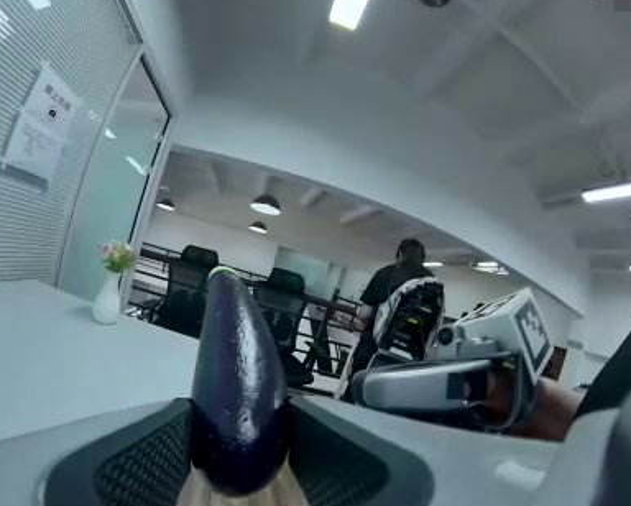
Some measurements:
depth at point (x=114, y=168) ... 1.43 m.
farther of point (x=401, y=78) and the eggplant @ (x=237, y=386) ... Point (x=401, y=78).
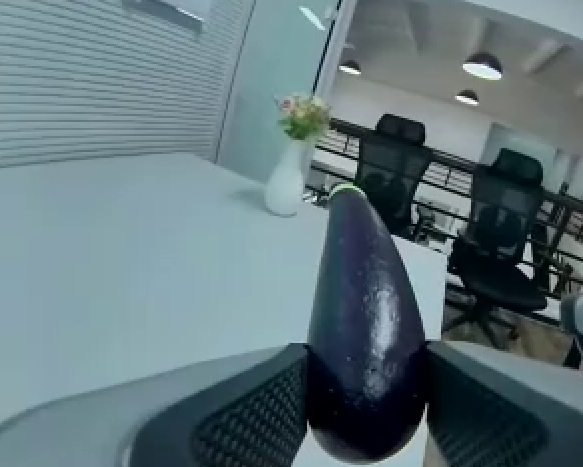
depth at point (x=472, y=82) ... 3.04 m.
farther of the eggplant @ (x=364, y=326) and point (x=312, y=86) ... Point (x=312, y=86).
